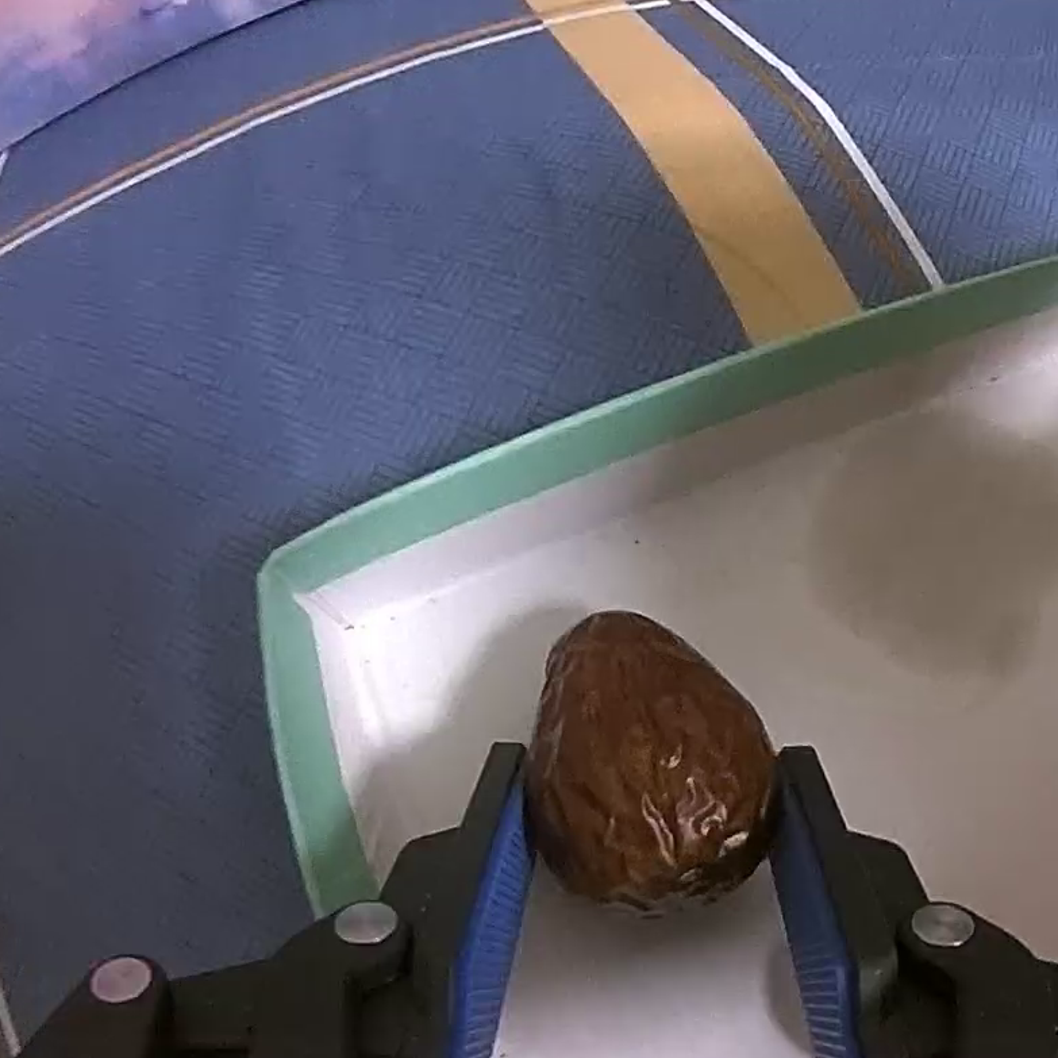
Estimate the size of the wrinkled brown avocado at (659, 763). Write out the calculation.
Physical size ~ 3.4 cm
Edge pixels: (529, 746), (775, 779)
Apparent size = sqrt((775 - 529)**2 + (779 - 746)**2) = 248 px
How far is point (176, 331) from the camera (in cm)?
16.5
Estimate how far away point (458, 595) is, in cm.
14.1
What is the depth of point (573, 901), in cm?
12.2
